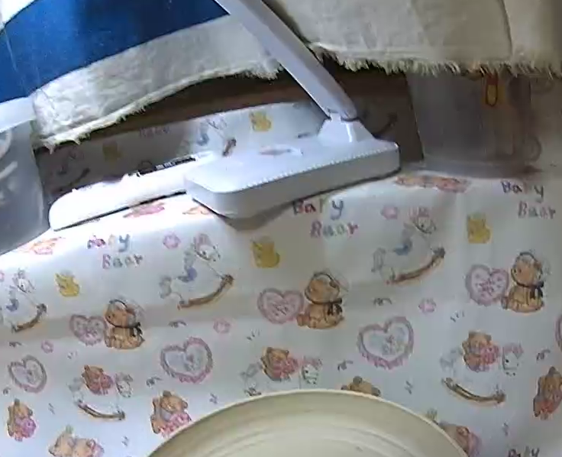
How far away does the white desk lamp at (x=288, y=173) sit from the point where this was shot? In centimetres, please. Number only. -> 26.9
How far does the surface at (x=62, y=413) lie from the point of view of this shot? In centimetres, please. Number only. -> 30.8
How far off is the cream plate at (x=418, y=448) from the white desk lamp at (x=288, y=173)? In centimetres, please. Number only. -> 17.2
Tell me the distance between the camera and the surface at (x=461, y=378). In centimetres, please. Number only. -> 26.5
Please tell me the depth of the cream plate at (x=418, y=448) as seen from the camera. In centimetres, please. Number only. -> 23.6
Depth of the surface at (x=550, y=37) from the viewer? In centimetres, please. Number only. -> 17.6
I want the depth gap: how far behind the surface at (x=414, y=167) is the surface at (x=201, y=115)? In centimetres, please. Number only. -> 7.6
